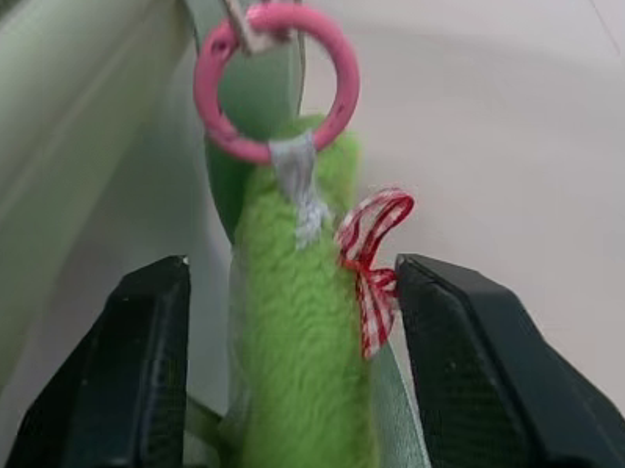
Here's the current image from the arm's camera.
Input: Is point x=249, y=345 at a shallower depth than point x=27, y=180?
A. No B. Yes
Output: A
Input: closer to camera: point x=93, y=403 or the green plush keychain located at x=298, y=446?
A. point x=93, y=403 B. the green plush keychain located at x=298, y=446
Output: A
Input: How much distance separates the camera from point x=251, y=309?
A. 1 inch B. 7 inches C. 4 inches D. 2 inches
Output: C
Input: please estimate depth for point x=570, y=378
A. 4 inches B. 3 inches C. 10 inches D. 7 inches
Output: B
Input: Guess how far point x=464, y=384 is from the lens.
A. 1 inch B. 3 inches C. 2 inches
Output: B
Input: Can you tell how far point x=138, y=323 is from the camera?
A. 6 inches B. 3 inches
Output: B
